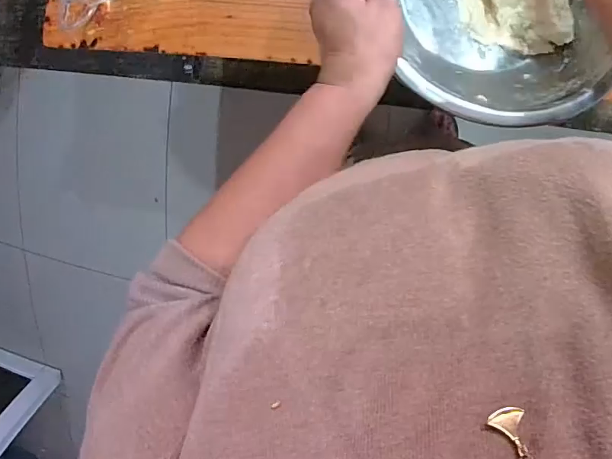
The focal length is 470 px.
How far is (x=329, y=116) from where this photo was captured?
0.312 metres

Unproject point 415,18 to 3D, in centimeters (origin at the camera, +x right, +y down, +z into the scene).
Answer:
(10.3, -20.8, 42.0)

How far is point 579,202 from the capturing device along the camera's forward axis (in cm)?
18.8

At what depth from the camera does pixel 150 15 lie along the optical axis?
17.72 inches

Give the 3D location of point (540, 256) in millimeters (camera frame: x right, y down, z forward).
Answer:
(105, 15, 195)

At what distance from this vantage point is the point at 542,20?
365 mm

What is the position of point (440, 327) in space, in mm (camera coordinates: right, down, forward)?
(58, 45, 202)

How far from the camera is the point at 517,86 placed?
16.12 inches

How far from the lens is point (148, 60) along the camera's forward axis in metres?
1.067

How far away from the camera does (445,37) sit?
16.62 inches

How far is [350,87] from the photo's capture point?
31.1cm

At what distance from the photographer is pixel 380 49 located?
0.304 metres
